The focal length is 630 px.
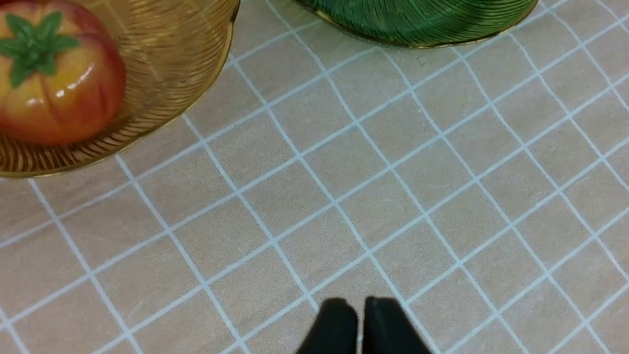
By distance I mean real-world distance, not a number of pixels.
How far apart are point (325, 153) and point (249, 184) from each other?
5.4 centimetres

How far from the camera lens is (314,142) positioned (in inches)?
16.29

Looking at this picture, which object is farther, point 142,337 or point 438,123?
point 438,123

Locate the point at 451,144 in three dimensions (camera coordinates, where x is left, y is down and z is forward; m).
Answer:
(-0.095, -0.023, 0.433)

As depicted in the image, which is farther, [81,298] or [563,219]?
[563,219]

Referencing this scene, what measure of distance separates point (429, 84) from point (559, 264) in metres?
0.154

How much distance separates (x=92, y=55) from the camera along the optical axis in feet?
1.096

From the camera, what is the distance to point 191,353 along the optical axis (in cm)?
35.9

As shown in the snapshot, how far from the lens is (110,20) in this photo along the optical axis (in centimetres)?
41.6

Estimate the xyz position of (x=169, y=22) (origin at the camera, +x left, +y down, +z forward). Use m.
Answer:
(0.095, -0.101, 0.421)

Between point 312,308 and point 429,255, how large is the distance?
0.277 feet

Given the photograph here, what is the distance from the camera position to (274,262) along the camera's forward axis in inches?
15.08

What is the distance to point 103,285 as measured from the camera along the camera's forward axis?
1.181ft

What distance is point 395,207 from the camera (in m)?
0.410

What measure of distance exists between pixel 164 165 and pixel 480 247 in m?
0.210

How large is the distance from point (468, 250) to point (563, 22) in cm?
20.7

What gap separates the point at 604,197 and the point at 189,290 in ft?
0.964

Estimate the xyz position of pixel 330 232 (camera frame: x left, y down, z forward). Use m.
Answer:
(-0.010, 0.035, 0.396)

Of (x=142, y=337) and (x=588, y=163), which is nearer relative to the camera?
(x=142, y=337)

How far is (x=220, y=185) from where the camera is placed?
39.3cm

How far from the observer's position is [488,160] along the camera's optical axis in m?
0.435
